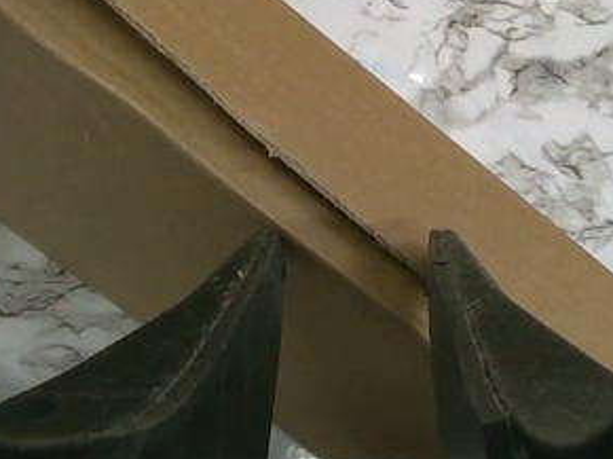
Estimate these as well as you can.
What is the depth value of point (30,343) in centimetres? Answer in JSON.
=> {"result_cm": 26.1}
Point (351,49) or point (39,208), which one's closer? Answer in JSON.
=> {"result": "point (39,208)"}
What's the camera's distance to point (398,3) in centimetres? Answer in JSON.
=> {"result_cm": 30.3}
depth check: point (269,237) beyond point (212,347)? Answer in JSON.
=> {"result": true}
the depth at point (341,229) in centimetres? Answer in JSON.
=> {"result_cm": 15.1}
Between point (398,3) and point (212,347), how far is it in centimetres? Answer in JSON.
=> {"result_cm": 23.2}
